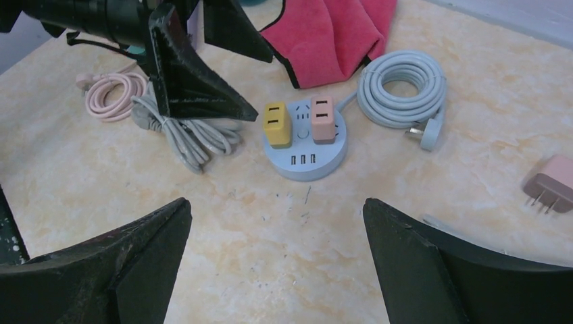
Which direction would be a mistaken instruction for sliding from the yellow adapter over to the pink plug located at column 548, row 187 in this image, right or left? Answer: Left
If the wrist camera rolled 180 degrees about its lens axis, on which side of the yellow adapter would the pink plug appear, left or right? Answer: Left
